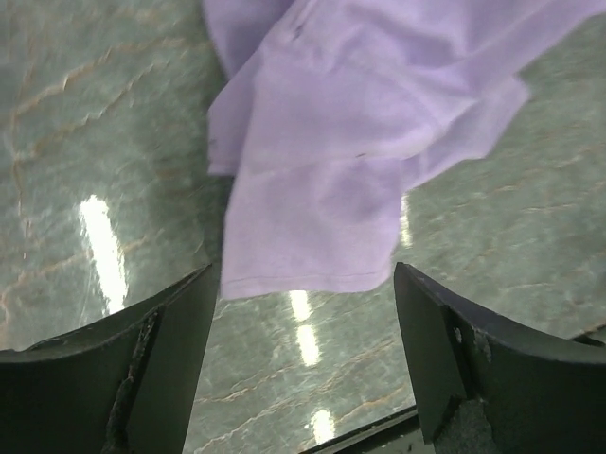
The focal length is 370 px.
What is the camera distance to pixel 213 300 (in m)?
0.145

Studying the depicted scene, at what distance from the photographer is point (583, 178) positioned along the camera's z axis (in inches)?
13.89

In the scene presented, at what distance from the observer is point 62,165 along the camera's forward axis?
207mm

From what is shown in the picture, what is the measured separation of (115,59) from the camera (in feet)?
0.689

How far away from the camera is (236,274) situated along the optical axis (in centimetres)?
24.1

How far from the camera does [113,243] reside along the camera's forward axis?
22.0 centimetres

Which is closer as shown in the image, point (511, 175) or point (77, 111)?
point (77, 111)

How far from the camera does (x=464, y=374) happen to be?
0.271 ft

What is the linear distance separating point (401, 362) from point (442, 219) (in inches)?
4.77

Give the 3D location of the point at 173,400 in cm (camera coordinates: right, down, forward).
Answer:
(-3.8, 4.8, 10.3)

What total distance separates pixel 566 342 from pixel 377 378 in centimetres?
24.3

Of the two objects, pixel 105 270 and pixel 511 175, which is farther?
pixel 511 175

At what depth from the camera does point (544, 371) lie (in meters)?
0.054

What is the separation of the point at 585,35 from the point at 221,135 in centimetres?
34.5

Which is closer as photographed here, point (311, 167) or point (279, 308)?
point (311, 167)

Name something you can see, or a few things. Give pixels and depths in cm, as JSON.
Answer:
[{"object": "lavender t-shirt", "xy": [331, 189], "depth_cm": 22.0}]

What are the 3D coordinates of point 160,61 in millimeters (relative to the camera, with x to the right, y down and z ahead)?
(-87, -99, 218)

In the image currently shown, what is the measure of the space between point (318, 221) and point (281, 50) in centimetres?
9.7
